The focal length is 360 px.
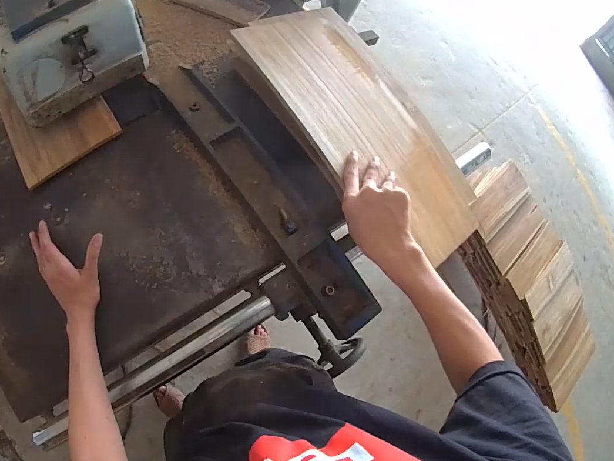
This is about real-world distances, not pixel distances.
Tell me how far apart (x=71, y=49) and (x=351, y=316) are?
65.3 cm

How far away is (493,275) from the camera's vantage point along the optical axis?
1.47 metres

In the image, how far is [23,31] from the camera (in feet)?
1.20

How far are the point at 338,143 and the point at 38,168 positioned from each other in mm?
535

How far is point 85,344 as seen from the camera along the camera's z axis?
1.426ft

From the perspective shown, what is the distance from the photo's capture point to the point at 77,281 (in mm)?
458

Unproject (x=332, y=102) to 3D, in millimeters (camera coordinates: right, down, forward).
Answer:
(48, -210, 572)

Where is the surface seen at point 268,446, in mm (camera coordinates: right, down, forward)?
(-29, 200, 293)

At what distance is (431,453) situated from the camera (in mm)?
238

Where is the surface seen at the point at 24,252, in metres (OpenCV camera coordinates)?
(-0.502, 0.028, 0.503)

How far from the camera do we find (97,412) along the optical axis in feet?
1.19

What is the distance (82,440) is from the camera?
0.32 metres

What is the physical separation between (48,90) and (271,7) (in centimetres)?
59.5

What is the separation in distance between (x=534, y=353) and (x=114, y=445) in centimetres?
174.7

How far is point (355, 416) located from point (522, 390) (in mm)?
181

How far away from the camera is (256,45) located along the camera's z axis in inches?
22.24

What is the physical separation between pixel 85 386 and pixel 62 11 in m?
0.57

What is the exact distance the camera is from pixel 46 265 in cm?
46.1
